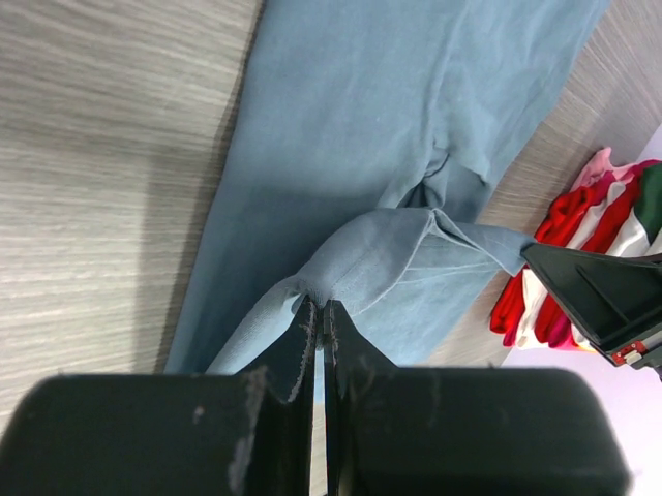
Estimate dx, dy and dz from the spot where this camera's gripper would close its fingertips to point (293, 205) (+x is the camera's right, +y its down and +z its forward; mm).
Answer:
(-16, -41, 56)

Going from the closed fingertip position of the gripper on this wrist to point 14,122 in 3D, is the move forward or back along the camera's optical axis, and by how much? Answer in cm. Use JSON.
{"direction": "back", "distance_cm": 2.5}

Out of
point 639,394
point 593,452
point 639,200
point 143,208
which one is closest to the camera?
point 593,452

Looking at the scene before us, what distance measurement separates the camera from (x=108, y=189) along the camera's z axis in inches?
5.99

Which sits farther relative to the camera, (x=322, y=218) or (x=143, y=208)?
(x=322, y=218)

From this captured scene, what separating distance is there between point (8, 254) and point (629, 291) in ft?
1.131

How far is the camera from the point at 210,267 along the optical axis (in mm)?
196

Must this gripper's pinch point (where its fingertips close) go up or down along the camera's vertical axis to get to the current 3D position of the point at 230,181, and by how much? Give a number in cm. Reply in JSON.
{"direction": "up", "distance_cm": 4.9}

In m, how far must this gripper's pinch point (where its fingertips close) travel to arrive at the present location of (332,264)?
0.041

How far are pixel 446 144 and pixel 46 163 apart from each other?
20.4cm

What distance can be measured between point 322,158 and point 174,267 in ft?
0.287

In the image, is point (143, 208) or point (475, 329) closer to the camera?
point (143, 208)

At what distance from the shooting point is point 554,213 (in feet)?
1.492

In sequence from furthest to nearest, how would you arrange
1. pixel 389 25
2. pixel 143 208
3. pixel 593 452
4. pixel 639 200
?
1. pixel 639 200
2. pixel 389 25
3. pixel 143 208
4. pixel 593 452

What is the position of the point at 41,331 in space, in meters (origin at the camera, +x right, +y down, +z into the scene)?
(-0.119, 0.033, 0.165)

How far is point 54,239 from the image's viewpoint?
0.490 ft

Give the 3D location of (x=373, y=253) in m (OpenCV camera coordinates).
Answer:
(0.021, 0.002, 0.206)

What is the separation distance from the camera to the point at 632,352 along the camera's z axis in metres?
0.258

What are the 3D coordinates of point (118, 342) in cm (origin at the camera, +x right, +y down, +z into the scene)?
(-10.1, 4.4, 19.1)

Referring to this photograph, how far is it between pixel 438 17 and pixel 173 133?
139mm

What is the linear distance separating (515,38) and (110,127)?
0.231m

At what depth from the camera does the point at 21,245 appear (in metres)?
0.143

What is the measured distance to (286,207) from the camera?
0.203 meters

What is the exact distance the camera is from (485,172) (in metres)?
0.271

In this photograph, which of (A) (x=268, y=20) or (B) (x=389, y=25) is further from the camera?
(B) (x=389, y=25)

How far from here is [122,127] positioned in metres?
0.144

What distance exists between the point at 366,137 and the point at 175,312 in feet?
0.432
